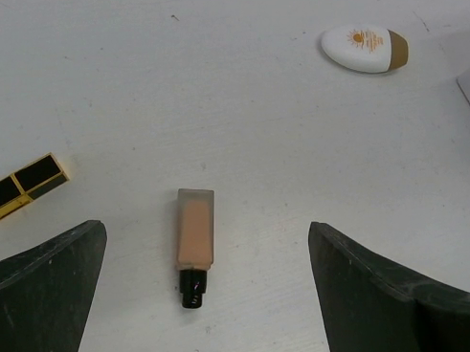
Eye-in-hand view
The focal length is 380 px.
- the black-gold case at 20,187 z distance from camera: 31.6 centimeters.
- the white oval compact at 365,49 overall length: 9.9 centimeters.
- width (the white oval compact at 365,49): 5.4 centimeters.
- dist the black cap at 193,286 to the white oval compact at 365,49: 31.9 centimeters.
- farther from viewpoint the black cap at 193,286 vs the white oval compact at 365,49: The white oval compact.
